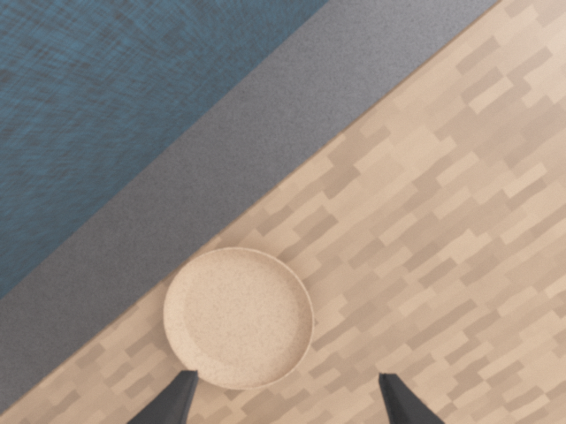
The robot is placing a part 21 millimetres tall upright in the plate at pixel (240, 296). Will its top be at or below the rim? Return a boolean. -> False
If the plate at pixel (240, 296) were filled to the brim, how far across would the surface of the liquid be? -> 132 millimetres.
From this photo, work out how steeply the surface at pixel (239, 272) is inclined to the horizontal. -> 0°.
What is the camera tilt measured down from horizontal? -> 79°.
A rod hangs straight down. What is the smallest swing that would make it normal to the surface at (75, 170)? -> 90°.
